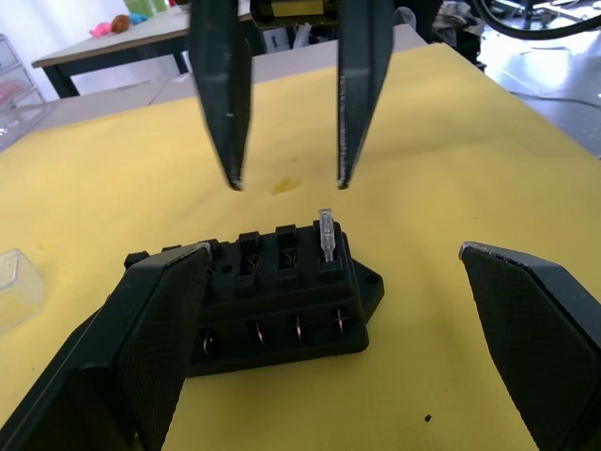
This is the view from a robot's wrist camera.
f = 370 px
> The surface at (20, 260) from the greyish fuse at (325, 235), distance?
Looks like 18 cm.
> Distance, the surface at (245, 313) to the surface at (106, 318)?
Roughly 6 cm.
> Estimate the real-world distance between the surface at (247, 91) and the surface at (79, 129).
Close to 40 cm.
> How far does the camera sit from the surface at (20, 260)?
About 21 cm from the camera.
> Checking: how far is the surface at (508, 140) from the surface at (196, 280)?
It's about 20 cm.
